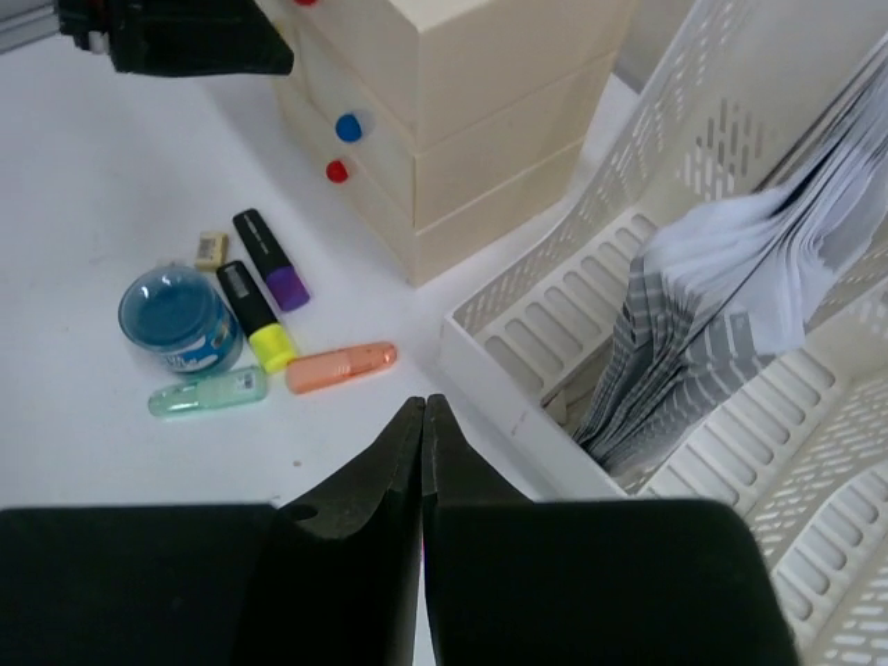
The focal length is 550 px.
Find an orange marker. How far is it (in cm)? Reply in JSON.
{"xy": [310, 373], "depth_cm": 41.7}
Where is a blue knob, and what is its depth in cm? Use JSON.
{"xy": [350, 132], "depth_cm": 37.4}
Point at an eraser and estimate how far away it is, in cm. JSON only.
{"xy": [214, 242], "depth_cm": 45.9}
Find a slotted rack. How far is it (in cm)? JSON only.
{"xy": [791, 451], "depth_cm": 42.5}
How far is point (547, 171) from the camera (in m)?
0.444
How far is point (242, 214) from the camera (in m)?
0.472
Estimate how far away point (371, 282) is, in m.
0.466
